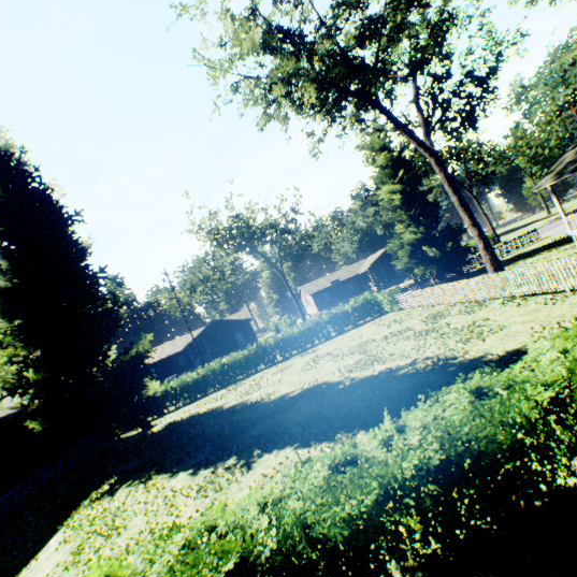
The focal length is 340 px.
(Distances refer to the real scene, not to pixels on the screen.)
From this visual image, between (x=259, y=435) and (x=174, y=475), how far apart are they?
10.7 feet

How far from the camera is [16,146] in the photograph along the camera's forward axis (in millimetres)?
21388

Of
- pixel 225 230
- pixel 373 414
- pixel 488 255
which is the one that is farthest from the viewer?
pixel 225 230

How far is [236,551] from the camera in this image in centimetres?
372

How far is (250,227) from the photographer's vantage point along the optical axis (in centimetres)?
4729

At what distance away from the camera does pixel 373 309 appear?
30.4 meters

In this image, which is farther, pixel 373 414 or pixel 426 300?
pixel 426 300

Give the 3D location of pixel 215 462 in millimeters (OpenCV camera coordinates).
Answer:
(-2477, 5901, 11632)

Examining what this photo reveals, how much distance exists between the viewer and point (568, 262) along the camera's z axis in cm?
1296

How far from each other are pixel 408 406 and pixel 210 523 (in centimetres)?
673

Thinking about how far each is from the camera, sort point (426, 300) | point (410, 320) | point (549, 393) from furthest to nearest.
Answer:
point (426, 300) > point (410, 320) > point (549, 393)

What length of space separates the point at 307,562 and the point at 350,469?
1087 millimetres

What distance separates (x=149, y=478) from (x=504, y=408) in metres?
12.9

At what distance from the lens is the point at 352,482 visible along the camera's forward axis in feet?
13.0

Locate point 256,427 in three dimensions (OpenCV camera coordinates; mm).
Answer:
(-1276, 5489, 13609)

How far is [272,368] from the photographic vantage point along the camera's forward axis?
26.9 m

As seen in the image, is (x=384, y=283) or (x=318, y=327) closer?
(x=318, y=327)

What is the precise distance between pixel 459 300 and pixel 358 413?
12626 millimetres

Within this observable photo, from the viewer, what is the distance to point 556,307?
12465 millimetres

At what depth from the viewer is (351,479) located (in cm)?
382

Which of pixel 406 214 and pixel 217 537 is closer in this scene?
pixel 217 537

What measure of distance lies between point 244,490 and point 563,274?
13775mm

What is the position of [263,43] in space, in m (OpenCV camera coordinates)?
(-1.26, -12.52, 17.54)
